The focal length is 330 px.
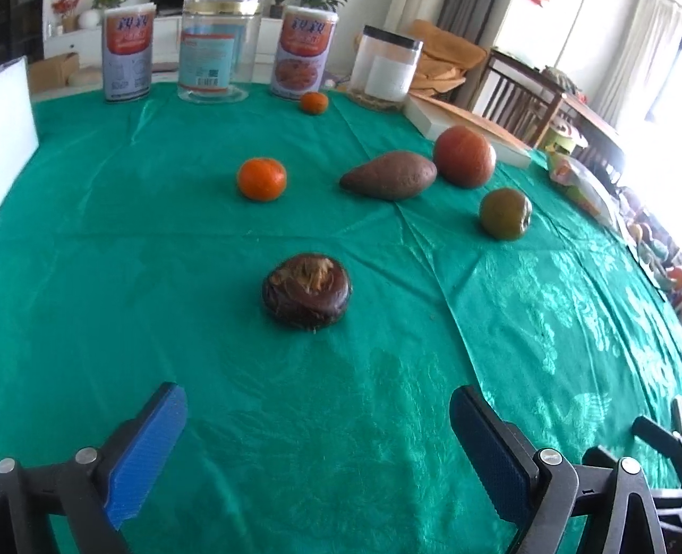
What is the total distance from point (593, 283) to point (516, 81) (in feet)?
6.906

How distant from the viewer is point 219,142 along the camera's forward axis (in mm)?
256

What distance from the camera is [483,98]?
1952 mm

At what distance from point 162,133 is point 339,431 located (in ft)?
0.920

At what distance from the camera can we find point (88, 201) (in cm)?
17.4

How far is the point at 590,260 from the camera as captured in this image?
0.326m

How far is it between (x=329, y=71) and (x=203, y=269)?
107.55 inches

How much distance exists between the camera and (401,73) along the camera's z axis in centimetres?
36.9

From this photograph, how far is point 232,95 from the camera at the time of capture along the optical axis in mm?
317

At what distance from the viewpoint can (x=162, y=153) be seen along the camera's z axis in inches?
8.87

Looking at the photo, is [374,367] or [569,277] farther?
[569,277]

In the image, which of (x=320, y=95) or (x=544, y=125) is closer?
(x=320, y=95)

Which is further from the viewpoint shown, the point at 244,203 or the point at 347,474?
the point at 244,203

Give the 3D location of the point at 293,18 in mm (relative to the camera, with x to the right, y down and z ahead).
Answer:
(-46, -294, 283)

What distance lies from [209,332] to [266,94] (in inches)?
13.27

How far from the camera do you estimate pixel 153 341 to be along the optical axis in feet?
0.431

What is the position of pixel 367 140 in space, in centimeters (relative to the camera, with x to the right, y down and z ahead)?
(2.9, -14.5, 32.7)

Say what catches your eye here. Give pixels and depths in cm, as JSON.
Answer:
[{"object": "green-clothed table", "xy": [374, 473], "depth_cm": 12.1}, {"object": "small orange tangerine", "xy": [261, 178], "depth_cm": 20.1}, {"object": "dark brown wrinkled round fruit", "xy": [306, 290], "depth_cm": 15.0}]
